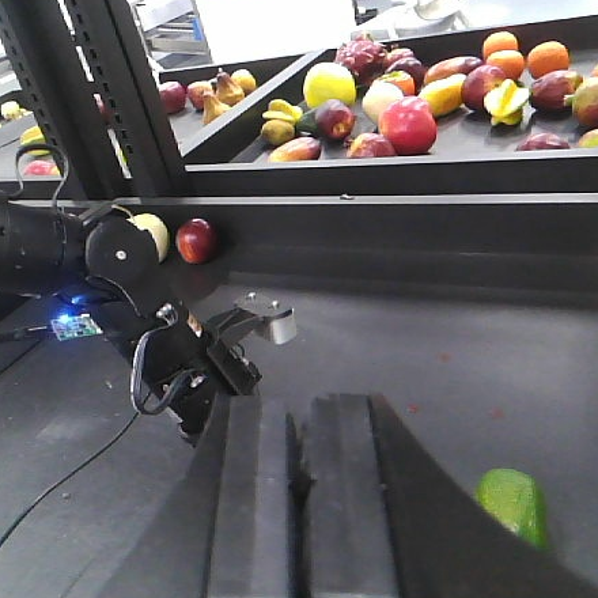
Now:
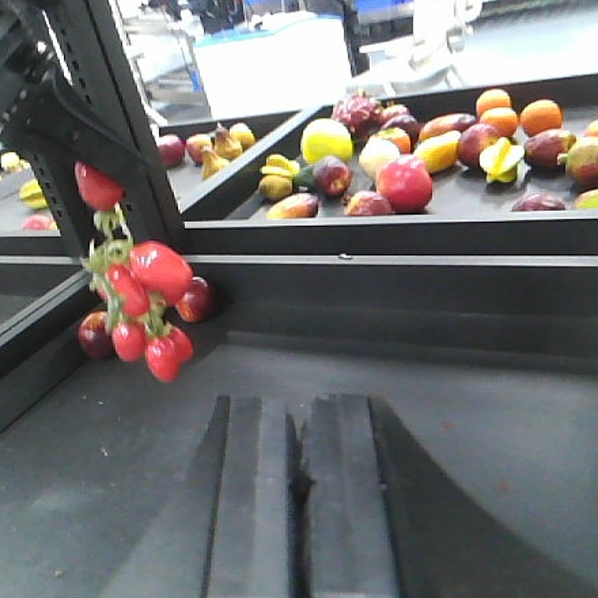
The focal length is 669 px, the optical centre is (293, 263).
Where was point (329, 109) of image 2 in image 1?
[332, 53]
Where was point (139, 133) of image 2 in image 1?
[138, 72]
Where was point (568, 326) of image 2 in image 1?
[569, 263]
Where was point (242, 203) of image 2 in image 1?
[244, 147]
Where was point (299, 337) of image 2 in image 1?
[301, 276]
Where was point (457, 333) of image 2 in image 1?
[457, 271]
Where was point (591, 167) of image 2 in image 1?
[597, 108]
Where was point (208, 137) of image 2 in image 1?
[209, 83]
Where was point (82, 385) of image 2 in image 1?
hidden
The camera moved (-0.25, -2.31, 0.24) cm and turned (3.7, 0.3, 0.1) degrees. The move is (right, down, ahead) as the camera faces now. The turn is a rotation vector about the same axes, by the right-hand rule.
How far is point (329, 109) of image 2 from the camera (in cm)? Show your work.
Match in image 1: (332, 53)
Lens distortion: small
Without the rotation = (332, 53) rotated by (-3.7, -0.3, -0.1) degrees = (327, 100)
Shift in y = 100 - 109 = -9 px, too small to triangulate
Depth ~ 164.8 cm
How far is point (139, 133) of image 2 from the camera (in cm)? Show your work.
Match in image 1: (138, 72)
Lens distortion: small
Without the rotation = (138, 72) rotated by (-3.7, -0.3, -0.1) degrees = (137, 118)
Shift in y = 118 - 133 = -15 px
Pixels from centre = 118 - 263 = -145 px
Depth = (focal length * move down - pixels from centre * move ahead) / shift = (669 * (-2.31) - (-145) * 0.24) / (-15) = (-1545.39 - (-34.8)) / (-15) = -1510.59 / (-15) = 100.7 cm
